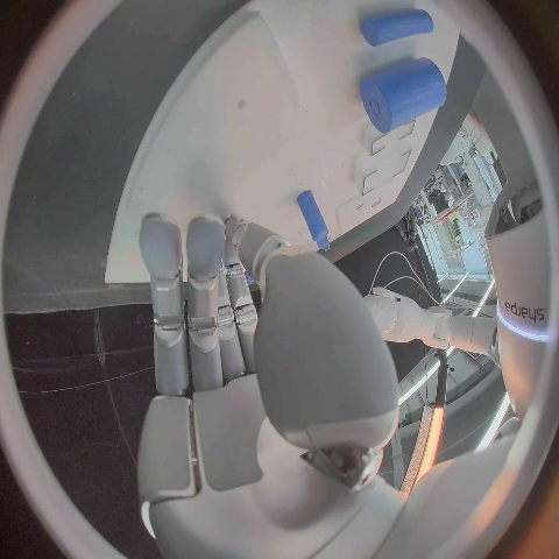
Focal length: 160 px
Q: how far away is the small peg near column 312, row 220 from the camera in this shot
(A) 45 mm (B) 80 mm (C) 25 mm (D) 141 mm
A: D
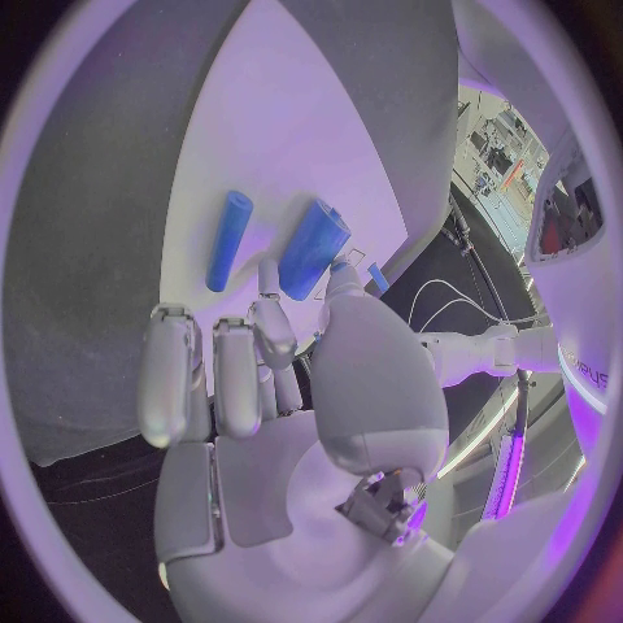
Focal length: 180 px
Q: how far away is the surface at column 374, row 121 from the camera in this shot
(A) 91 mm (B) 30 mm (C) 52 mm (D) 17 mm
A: A
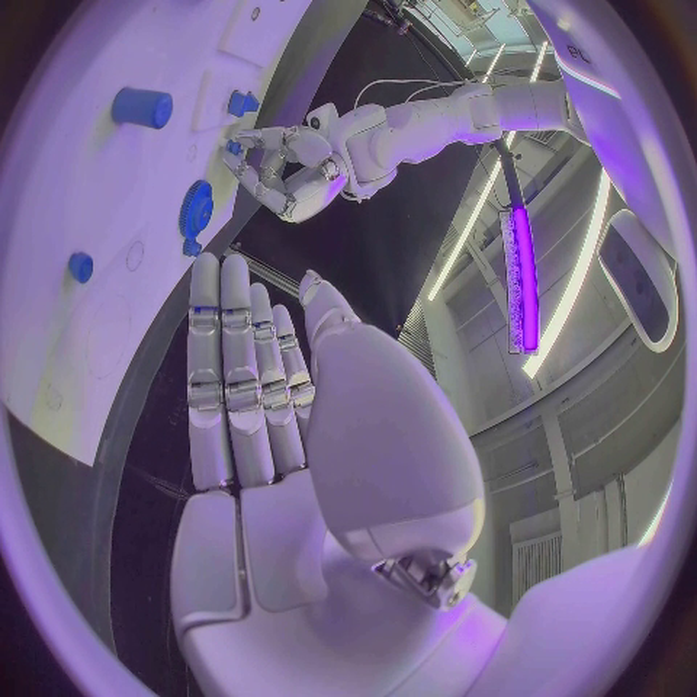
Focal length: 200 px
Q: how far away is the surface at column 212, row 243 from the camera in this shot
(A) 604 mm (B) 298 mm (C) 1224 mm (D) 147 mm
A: B
